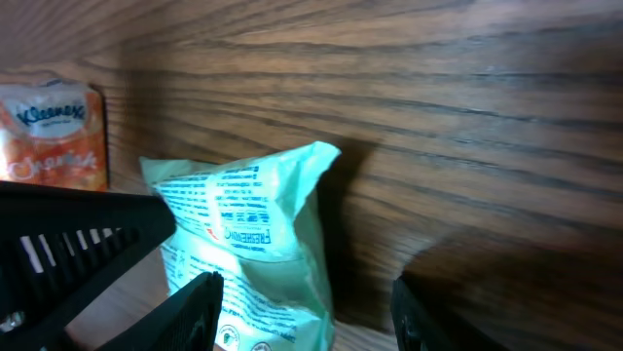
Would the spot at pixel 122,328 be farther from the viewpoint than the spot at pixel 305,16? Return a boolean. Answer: true
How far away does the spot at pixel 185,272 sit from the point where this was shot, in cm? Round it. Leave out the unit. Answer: 14
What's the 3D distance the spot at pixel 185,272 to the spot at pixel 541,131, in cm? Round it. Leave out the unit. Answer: 14
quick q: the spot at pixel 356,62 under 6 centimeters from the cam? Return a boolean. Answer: false
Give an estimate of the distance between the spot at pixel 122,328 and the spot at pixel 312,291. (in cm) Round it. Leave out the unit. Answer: 28
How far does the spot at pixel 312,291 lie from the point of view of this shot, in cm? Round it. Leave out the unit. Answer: 9
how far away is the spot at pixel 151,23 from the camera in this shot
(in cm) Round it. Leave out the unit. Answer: 14
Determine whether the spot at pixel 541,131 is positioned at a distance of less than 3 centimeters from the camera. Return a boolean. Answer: false
